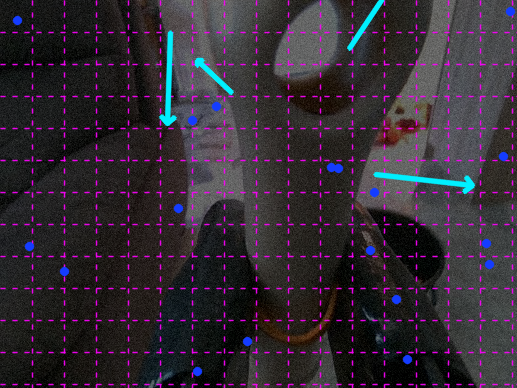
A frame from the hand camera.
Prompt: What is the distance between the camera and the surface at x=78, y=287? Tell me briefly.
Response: Around 43.6 centimeters.

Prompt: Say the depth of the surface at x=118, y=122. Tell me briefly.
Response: Roughly 86.9 centimeters from the viewpoint.

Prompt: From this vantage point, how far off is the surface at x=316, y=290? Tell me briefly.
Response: I'd estimate 6.6 centimeters.

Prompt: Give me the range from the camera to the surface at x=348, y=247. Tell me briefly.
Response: It's about 7.1 centimeters away.

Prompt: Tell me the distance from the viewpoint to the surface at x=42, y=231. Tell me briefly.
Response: Estimated at 50.3 centimeters.

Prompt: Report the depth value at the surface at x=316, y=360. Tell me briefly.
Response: Approximately 9.3 centimeters.

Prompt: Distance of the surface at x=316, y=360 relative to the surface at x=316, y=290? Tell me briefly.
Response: Around 3.9 centimeters, point to point.

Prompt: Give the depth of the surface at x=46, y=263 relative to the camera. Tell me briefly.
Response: It's roughly 44.3 centimeters from the lens.

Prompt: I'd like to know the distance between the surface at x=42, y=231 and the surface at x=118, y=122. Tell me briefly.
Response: Best guess: 44.2 centimeters.

